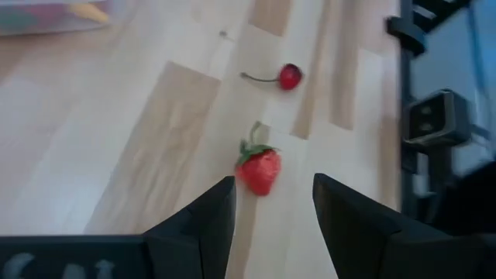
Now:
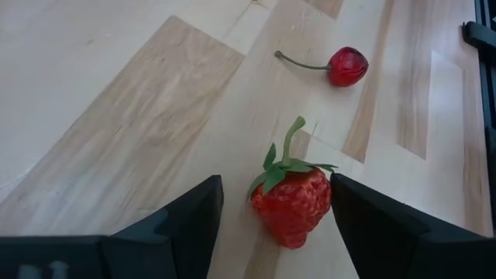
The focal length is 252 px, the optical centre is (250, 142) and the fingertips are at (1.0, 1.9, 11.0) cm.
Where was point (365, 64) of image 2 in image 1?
[301, 74]
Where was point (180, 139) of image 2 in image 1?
[189, 143]
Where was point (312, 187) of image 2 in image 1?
[266, 160]
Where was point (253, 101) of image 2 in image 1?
[230, 111]
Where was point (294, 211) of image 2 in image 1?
[258, 175]
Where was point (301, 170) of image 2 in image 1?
[259, 153]
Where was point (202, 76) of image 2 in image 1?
[195, 99]
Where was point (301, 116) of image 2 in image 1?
[257, 120]
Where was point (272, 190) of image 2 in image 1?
[245, 165]
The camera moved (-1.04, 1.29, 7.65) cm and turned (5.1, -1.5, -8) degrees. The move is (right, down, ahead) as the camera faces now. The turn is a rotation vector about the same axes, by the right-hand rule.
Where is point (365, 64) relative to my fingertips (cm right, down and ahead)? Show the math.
Match in image 1: (301, 74)
Lens distortion: small
Without the rotation = (301, 74) rotated by (-5.1, 1.5, 8) degrees = (314, 105)
Disparity in x = 314 - 365 = -51 px
Pixels from centre = 314 - 250 = 64 px
Depth = (focal length * move right - pixels from centre * move ahead) / disparity = (252 * (-1.04) - 64 * 7.65) / (-51) = (-262.08 - 489.6) / (-51) = -751.68 / (-51) = 14.7 cm
Right of the camera = (x - centre x) * depth / focal length = (365 - 250) * 14.7 / 252 = 6.7 cm
Down from the camera = (y - centre y) * depth / focal length = (64 - 142) * 14.7 / 252 = -4.5 cm
From the fingertips = (right, down, depth) - fingertips = (6.7, -4.5, 14.7) - (1.0, 1.9, 11.0) = (5.7, -6.4, 3.7) cm
Between the fingers? no
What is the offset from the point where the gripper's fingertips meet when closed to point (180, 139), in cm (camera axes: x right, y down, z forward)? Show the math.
Match in image 1: (189, 143)
Lens distortion: small
Without the rotation = (189, 143) rotated by (-5.1, 1.5, 8) degrees = (195, 157)
Disparity in y = 157 - 139 = 18 px
Pixels from centre = 157 - 142 = 15 px
Depth = (focal length * move down - pixels from centre * move ahead) / disparity = (252 * 1.29 - 15 * 7.65) / 18 = (325.08 - 114.75) / 18 = 210.33 / 18 = 11.7 cm
Right of the camera = (x - centre x) * depth / focal length = (180 - 250) * 11.7 / 252 = -3.2 cm
Down from the camera = (y - centre y) * depth / focal length = (139 - 142) * 11.7 / 252 = -0.1 cm
From the fingertips = (right, down, depth) - fingertips = (-3.2, -0.1, 11.7) - (1.0, 1.9, 11.0) = (-4.2, -2.0, 0.7) cm
Between the fingers? maybe
